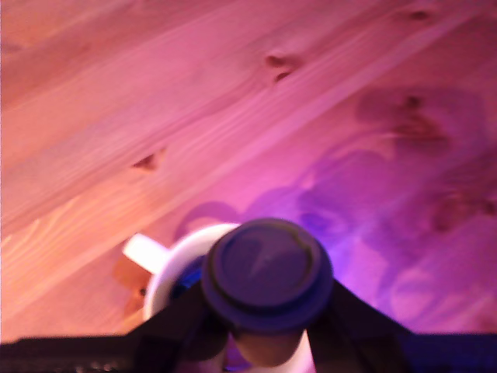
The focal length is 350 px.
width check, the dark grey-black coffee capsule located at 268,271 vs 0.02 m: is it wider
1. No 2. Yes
2
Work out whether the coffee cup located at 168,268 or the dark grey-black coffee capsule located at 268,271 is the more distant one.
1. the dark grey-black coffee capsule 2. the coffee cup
2
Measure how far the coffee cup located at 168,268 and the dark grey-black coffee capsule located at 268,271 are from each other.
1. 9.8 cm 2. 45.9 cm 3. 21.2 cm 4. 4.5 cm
1
